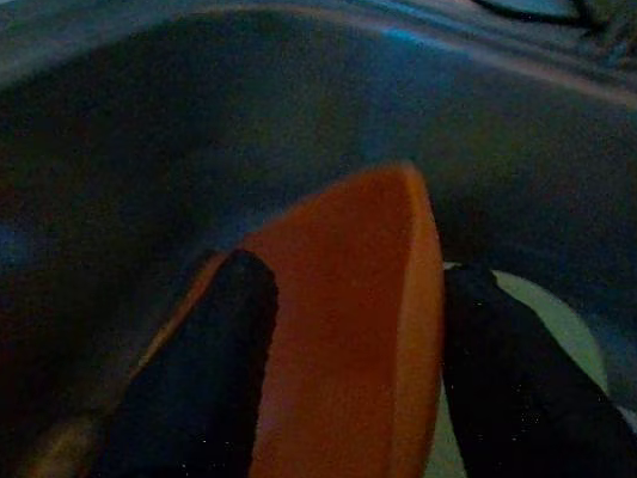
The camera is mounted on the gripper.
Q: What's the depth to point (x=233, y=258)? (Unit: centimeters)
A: 9.6cm
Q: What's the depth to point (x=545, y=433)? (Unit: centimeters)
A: 6.2cm
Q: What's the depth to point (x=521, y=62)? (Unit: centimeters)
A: 26.5cm
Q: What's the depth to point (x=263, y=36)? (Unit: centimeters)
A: 26.0cm
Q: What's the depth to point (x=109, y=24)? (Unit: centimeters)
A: 20.1cm
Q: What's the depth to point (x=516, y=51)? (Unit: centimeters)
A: 27.2cm
